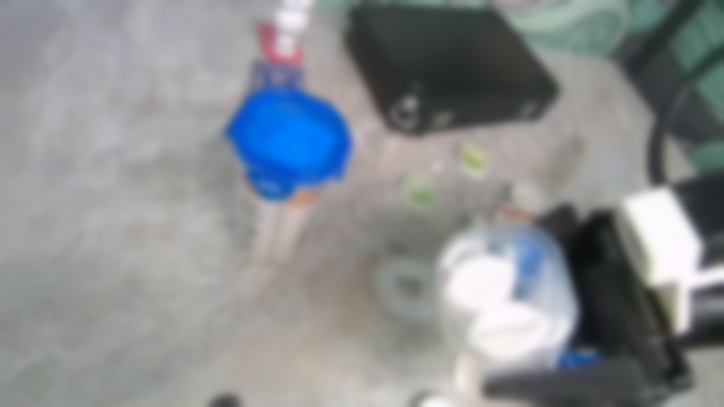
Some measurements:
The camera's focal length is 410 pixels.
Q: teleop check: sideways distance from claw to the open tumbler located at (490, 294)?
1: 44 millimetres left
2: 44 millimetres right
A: 2
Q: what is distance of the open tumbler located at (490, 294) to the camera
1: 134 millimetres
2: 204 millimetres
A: 2
